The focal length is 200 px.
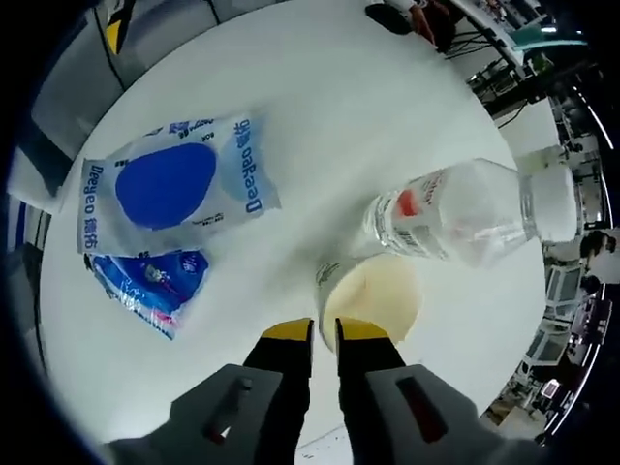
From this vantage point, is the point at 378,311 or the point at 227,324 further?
the point at 227,324

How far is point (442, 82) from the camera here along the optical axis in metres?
0.242

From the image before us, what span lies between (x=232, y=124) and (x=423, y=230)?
0.606ft

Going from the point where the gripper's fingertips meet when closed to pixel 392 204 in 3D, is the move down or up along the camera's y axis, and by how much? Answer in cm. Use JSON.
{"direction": "up", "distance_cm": 7.2}

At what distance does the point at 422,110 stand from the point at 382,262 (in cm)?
24.0

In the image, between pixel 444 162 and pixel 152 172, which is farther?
pixel 444 162

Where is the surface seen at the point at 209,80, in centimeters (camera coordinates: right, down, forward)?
(-13.1, -17.6, 17.1)

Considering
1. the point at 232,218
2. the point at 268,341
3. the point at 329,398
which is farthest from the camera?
the point at 329,398

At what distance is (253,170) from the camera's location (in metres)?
0.153

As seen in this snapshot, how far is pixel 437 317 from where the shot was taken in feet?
0.723

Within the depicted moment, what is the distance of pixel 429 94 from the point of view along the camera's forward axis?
23.2 cm

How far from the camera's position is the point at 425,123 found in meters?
0.225

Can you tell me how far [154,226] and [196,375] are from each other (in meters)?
0.176

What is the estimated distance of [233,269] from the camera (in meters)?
0.175

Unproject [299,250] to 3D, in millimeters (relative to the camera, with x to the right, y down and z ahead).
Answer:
(-18, 21, 188)

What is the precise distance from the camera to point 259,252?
18.1cm

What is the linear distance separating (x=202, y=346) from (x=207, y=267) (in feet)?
0.310

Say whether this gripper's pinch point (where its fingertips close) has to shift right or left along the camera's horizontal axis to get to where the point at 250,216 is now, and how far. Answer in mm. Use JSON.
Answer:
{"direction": "left", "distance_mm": 67}

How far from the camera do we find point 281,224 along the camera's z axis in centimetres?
18.5

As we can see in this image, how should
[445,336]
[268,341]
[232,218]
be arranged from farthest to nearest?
1. [445,336]
2. [232,218]
3. [268,341]

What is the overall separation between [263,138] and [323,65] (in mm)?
132

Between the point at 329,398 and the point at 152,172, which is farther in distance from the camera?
the point at 329,398

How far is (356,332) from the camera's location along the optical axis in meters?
0.087

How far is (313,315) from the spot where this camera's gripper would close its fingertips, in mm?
71

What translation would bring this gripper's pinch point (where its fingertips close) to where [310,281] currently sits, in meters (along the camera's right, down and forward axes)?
(-0.020, -0.004, 0.061)

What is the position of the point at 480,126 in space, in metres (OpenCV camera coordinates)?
(0.305, -0.191, 0.258)

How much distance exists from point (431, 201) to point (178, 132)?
23.3cm
